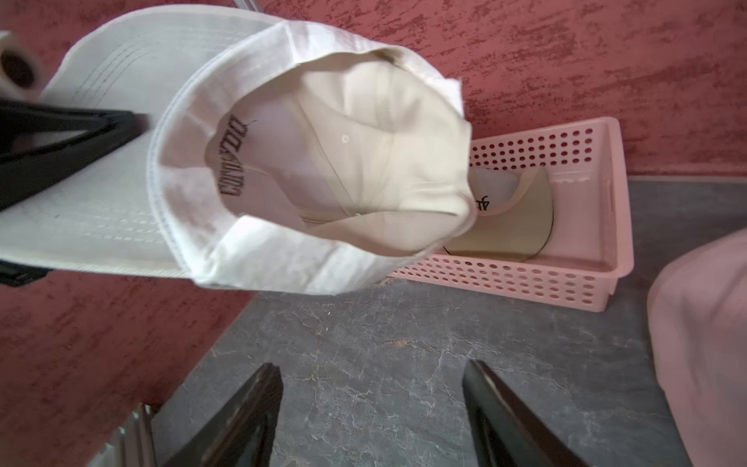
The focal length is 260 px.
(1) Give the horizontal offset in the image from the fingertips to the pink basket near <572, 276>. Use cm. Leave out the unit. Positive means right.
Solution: 20.6
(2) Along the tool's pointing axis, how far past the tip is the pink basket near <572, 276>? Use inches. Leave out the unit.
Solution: 6.2
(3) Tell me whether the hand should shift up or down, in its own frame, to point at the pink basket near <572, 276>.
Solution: down
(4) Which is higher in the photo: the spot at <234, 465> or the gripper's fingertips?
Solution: the gripper's fingertips
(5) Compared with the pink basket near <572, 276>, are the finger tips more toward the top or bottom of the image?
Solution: bottom
